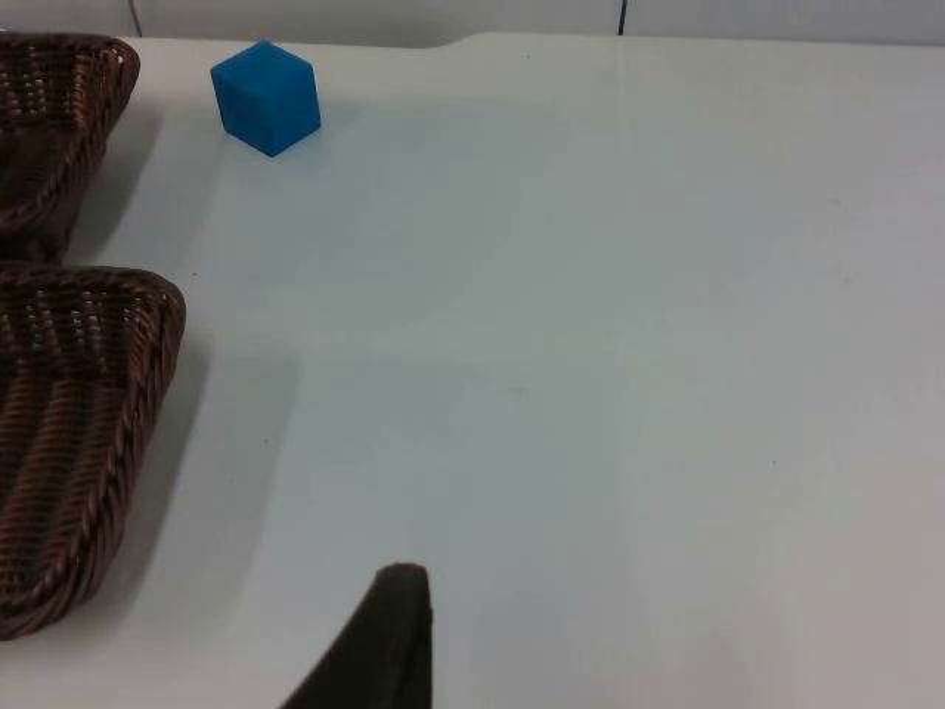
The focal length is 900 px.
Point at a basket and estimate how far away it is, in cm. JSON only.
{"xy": [90, 336], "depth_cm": 47.1}
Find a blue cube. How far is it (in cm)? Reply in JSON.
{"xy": [267, 96], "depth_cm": 59.4}
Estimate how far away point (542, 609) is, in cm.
41.1
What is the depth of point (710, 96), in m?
0.68
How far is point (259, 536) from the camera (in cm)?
43.6
